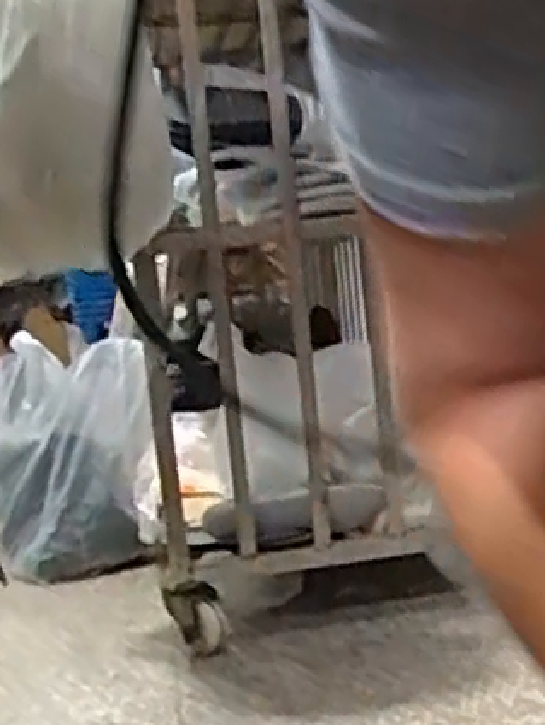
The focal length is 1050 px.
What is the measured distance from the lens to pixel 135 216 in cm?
117.8

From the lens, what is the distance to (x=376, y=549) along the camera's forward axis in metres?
1.434

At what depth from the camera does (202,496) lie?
1681 mm

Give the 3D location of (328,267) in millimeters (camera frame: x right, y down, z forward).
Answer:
(71, -118, 1310)

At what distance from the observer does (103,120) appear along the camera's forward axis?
1.134 m

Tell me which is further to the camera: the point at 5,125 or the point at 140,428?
the point at 140,428

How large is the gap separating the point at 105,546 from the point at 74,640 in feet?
0.838

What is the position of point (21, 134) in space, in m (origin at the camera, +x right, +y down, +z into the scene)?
(-0.254, -0.231, 1.075)

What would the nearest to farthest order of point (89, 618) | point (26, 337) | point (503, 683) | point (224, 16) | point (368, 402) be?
point (503, 683), point (368, 402), point (89, 618), point (26, 337), point (224, 16)

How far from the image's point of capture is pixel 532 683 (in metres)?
1.189

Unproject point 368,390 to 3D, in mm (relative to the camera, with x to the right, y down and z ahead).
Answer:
(132, 39, 1439)

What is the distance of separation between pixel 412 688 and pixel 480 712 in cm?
10.5

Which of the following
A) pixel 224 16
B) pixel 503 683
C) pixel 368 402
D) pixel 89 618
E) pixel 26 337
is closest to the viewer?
pixel 503 683

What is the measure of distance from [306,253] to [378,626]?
52.7 cm

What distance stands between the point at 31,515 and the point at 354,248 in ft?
2.759

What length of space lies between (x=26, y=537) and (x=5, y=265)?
68.4 centimetres

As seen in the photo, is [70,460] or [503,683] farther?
[70,460]

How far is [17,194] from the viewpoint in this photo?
3.593 ft

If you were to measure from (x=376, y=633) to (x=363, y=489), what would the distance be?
0.194 meters

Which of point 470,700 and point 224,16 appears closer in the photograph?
point 470,700

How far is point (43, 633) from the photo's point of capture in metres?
1.557

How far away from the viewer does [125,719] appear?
4.033 feet

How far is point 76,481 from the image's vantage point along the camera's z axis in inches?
72.15
